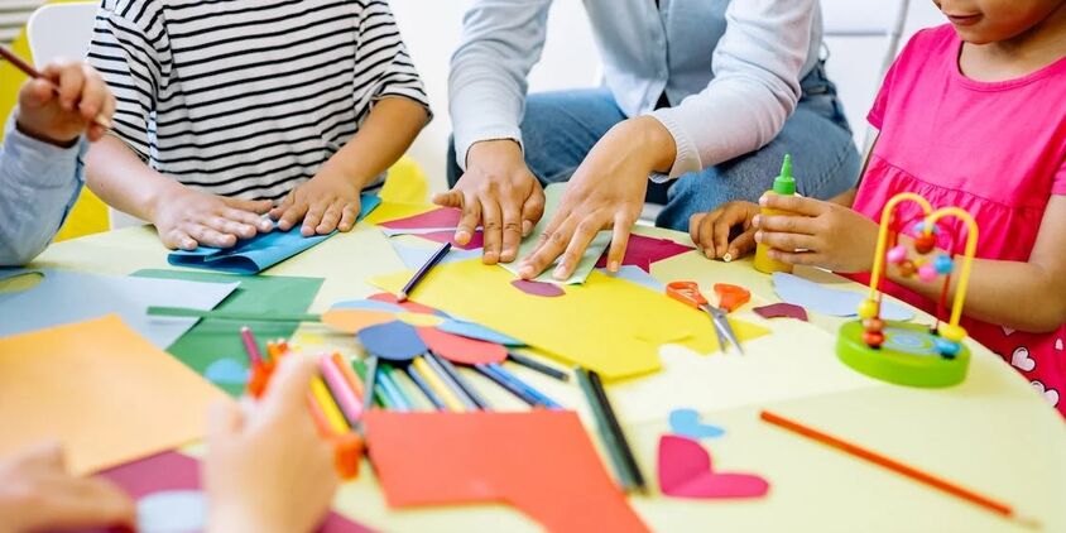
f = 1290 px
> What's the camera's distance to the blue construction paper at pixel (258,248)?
133.0cm
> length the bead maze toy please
15.4cm
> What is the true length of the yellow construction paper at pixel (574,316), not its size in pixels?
36.5cm
